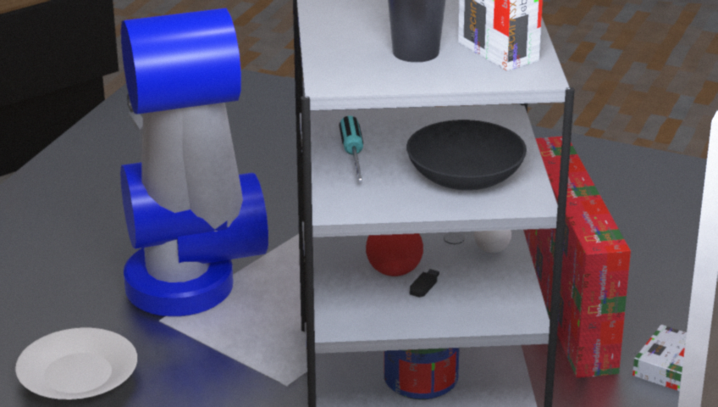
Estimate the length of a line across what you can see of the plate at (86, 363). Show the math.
Physical size ≈ 14.1 cm
Endpoints: (16, 363), (135, 363)
Size in pixels = 135 - 16 = 119 px
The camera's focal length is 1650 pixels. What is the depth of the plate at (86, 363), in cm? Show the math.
Depth = focal length · physical size / size in pixels = 1650 · 14.1 / 119 = 195.5 cm
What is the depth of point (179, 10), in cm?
473.3
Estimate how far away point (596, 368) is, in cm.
195.8
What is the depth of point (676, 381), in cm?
193.4
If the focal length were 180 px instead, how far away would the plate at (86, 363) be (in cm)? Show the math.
Depth = focal length · physical size / size in pixels = 180 · 14.1 / 119 = 21.3 cm
